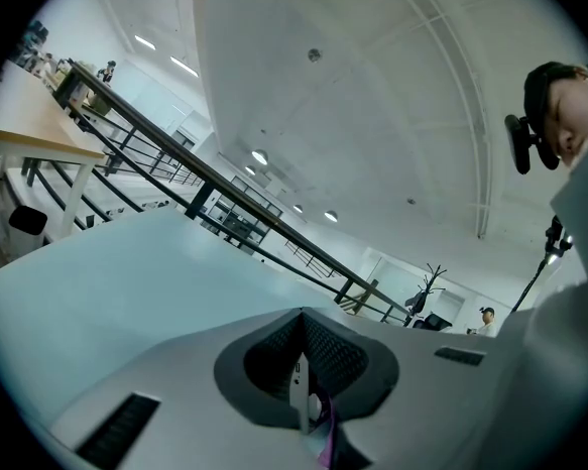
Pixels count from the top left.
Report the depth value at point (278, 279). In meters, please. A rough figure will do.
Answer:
0.79 m
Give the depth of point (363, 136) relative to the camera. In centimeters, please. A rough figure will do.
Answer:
253 cm
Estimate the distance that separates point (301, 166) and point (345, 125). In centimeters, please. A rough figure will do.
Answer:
221 cm
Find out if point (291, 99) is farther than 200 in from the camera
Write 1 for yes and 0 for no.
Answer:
0
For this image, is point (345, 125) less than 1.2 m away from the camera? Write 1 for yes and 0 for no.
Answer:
0
